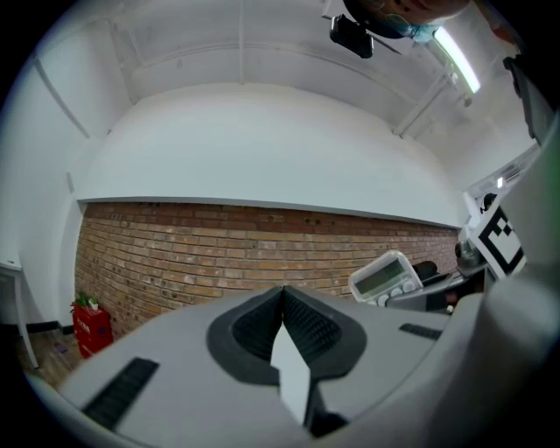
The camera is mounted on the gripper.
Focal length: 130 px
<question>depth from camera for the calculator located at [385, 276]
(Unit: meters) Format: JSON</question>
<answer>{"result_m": 0.149}</answer>
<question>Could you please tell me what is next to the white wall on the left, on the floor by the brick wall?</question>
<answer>A red box-like object</answer>
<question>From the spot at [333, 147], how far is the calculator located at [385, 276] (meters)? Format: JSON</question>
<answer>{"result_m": 1.074}</answer>
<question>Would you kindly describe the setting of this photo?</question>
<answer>An indoor room with a high white ceiling</answer>
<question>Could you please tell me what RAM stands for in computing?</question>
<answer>Random access memory</answer>
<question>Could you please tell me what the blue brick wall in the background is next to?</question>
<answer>The brick wall is reddish-brown, not blue</answer>
